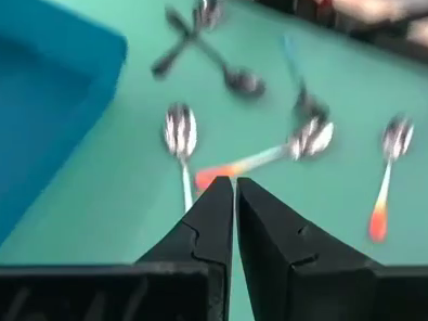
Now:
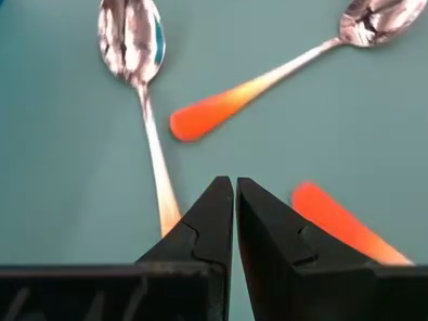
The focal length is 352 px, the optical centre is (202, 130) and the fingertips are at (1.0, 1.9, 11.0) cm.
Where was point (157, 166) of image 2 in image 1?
[187, 202]
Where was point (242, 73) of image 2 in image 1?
[236, 157]
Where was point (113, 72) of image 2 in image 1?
[169, 146]
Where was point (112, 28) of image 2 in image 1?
[172, 124]
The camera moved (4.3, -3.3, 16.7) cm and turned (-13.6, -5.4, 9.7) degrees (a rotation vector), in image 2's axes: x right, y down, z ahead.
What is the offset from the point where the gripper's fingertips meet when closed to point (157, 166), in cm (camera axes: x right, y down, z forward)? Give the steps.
Match in image 1: (187, 202)
Lens distortion: small
Without the rotation = (187, 202) rotated by (13.6, 5.4, -9.7) degrees = (225, 117)
Disparity in x = 225 - 157 = 68 px
Pixels from centre = 225 - 202 = 23 px
Depth = (focal length * move right - pixels from centre * move ahead) / disparity = (352 * 4.3 - 23 * 16.7) / 68 = (1513.6 - 384.1) / 68 = 1129.5 / 68 = 16.6 cm
Right of the camera = (x - centre x) * depth / focal length = (157 - 202) * 16.6 / 352 = -2.1 cm
Down from the camera = (y - centre y) * depth / focal length = (166 - 130) * 16.6 / 352 = 1.7 cm
From the fingertips = (right, down, depth) - fingertips = (-2.1, 1.7, 16.6) - (1.0, 1.9, 11.0) = (-3.1, -0.2, 5.6) cm
Would the fingertips close on that exact spot? no
